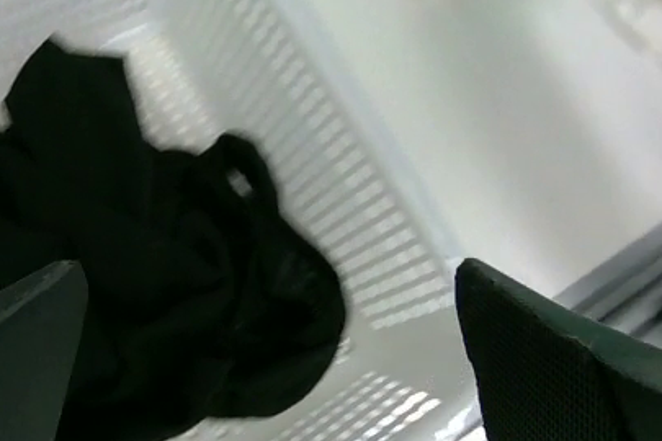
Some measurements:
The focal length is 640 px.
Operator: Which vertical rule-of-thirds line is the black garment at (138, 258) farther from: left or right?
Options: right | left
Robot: right
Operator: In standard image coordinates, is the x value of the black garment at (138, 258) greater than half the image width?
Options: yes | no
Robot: no
